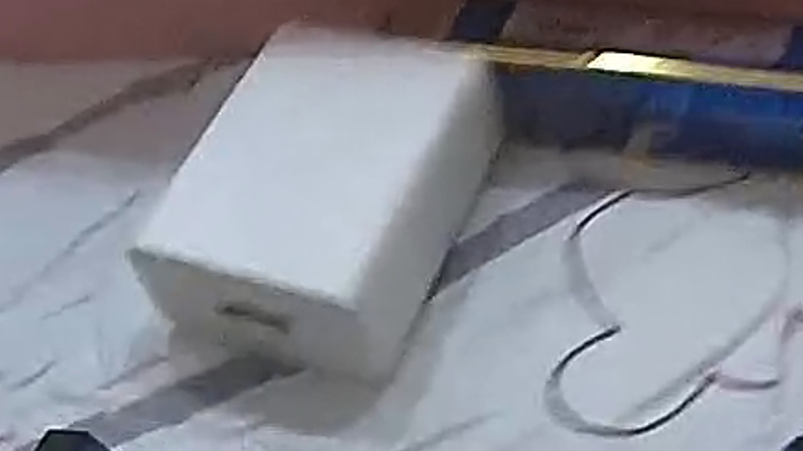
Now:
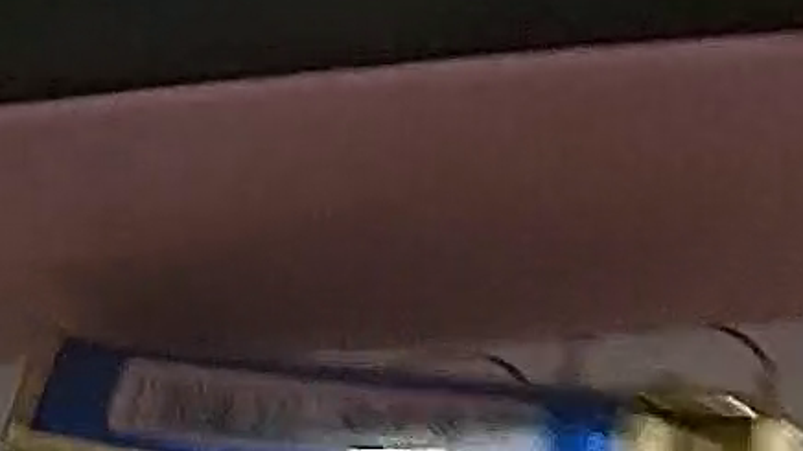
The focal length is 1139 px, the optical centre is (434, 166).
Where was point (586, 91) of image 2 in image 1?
out of view
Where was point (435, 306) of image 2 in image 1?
out of view
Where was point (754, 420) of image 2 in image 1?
out of view
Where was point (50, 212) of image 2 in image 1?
out of view
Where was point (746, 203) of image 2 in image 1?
out of view
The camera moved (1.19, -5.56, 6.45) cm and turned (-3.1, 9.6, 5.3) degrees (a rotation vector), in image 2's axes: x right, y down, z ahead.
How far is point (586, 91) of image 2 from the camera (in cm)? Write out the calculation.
Same point in image 1: out of view, so can't triangulate
Estimated depth ≈ 9.4 cm
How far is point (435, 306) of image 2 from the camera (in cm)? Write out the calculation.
Same point in image 1: out of view, so can't triangulate
Estimated depth ≈ 11.9 cm
